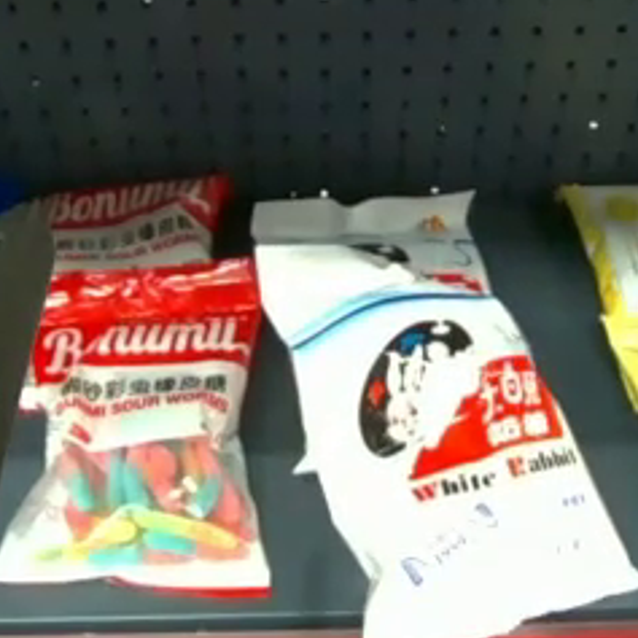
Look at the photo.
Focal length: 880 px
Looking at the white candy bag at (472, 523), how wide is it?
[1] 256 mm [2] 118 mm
[2] 118 mm
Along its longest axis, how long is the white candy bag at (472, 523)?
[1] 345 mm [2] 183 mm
[2] 183 mm
